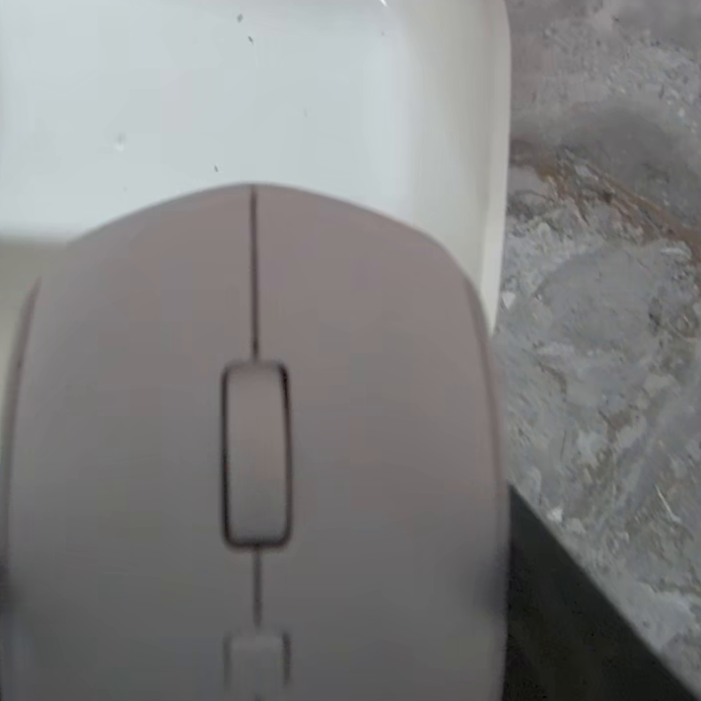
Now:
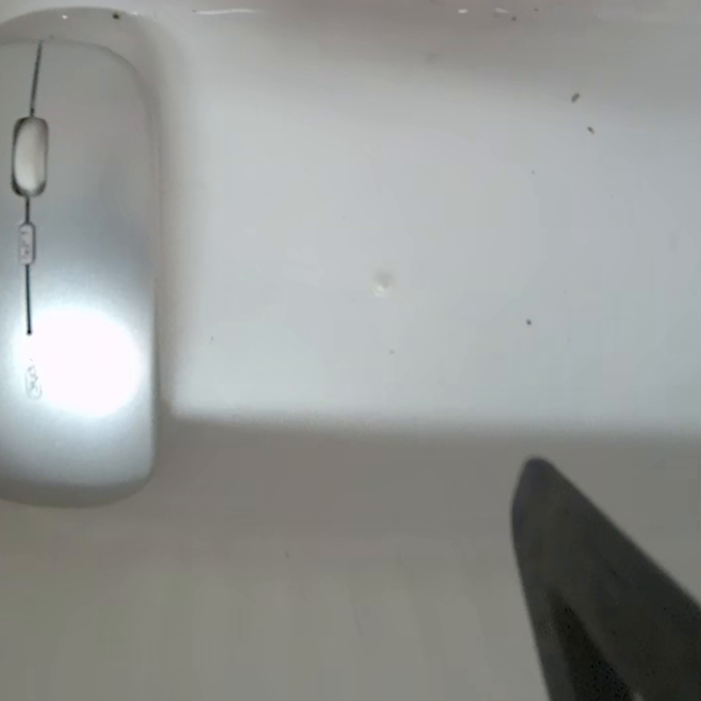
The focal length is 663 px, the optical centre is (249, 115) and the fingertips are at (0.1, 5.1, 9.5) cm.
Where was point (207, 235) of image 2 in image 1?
[1, 110]
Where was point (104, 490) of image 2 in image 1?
out of view
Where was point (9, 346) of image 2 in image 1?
out of view
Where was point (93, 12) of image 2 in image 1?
out of view
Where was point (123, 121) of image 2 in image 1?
out of view
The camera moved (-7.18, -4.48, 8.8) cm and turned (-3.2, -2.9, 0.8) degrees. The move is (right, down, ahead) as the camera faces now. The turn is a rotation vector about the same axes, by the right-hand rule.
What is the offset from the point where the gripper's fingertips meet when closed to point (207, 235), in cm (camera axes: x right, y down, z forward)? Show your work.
In image 1: (1, 110)
Lens distortion: small
Corrected for the turn = (1, 110) rotated by (3.2, 2.9, -0.8) degrees = (38, 76)
Disparity in x = 38 - 207 = -169 px
Pixels from centre = 38 - 249 = -211 px
Depth = (focal length * move right - pixels from centre * move ahead) / disparity = (663 * (-7.18) - (-211) * 8.8) / (-169) = (-4760.34 - (-1856.8)) / (-169) = -2903.54 / (-169) = 17.2 cm
Right of the camera: about -1.1 cm
Down from the camera: about 2.9 cm
Offset = (right, down, depth) - fingertips = (-1.1, 2.9, 17.2) - (0.1, 5.1, 9.5) = (-1.2, -2.2, 7.7) cm
Is that point where the fingertips would close? no
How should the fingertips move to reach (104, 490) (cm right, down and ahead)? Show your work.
In image 1: out of view, so can't triangulate
Depth: about 16.6 cm
Right of the camera: about -3.6 cm
Down from the camera: about 8.8 cm
Offset = (right, down, depth) - fingertips = (-3.6, 8.8, 16.6) - (0.1, 5.1, 9.5) = (-3.7, 3.7, 7.1) cm
Is that point where the fingertips would close? no
